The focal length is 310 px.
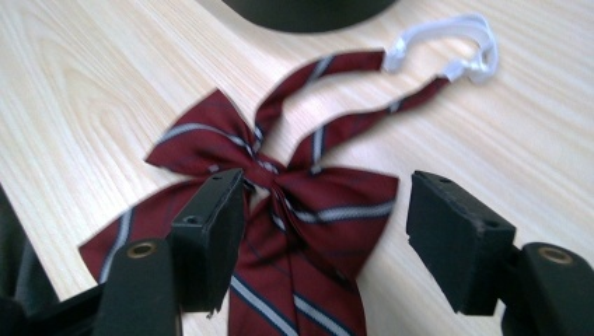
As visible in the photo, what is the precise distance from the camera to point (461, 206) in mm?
75

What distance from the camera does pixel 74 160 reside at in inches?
7.35

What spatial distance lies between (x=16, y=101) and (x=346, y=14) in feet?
0.761

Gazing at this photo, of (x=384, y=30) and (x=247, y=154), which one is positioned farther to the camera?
(x=384, y=30)

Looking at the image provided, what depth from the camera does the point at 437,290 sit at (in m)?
0.140

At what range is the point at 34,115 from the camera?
0.203m

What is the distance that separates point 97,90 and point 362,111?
0.580ft

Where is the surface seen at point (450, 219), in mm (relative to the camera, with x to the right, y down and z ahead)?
(39, 13, 77)

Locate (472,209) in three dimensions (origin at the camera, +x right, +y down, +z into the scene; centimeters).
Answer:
(4.3, 1.0, 7.3)

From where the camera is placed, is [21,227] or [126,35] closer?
[21,227]

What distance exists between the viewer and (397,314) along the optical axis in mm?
139

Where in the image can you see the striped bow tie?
[280, 210]

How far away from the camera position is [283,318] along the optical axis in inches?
5.48

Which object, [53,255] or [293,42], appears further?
[293,42]

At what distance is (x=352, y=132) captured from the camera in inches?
6.65

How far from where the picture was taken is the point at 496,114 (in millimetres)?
169

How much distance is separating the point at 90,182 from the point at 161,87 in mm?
73

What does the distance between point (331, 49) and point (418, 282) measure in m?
0.146
